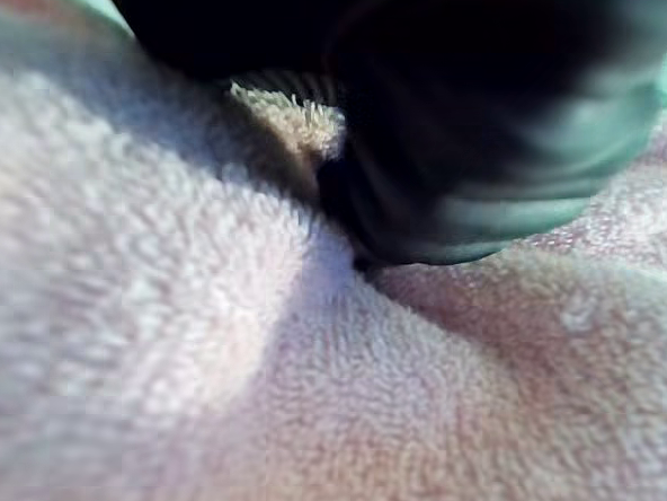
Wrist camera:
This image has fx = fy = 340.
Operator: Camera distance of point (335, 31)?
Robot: 2.4 in
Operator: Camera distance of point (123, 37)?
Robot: 3.3 in
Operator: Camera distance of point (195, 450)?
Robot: 2.1 in
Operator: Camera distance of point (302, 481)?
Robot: 2.3 in
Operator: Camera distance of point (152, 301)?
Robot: 2.3 in
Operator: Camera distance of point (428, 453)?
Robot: 2.6 in
